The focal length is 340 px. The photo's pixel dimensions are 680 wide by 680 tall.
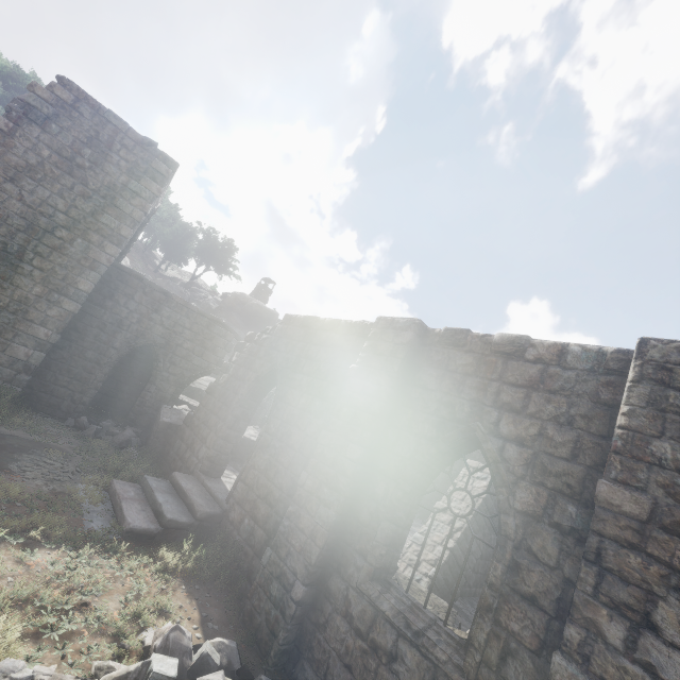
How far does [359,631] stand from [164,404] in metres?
12.6

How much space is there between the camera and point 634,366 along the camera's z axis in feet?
15.0

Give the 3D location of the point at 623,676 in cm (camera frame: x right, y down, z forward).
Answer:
(286, 339, 343)

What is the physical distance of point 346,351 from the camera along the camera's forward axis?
9.09 m

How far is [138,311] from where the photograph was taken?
14.3 metres

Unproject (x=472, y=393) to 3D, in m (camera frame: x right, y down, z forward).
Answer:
(2.44, 0.99, 6.26)

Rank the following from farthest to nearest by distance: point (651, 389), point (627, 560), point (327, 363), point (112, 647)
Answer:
point (327, 363)
point (112, 647)
point (651, 389)
point (627, 560)

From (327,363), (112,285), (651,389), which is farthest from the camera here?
(112,285)

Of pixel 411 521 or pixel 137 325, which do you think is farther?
pixel 137 325

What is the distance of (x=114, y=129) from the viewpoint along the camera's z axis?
41.1 ft

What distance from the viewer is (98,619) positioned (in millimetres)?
5188

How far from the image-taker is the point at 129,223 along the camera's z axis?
13.0 metres

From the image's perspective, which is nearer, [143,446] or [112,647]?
[112,647]

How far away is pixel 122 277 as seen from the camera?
13.9 m

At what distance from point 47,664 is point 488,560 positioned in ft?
42.2

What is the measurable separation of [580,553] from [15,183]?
17.2 m

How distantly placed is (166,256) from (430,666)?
68.8 meters

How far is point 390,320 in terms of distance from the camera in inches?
317

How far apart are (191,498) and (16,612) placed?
4.39 metres

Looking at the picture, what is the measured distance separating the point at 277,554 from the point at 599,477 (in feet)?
19.3

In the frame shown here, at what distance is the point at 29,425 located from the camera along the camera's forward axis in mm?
10789

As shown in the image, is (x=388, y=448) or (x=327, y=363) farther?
(x=327, y=363)

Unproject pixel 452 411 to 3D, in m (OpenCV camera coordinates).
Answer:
(2.09, 1.34, 6.35)
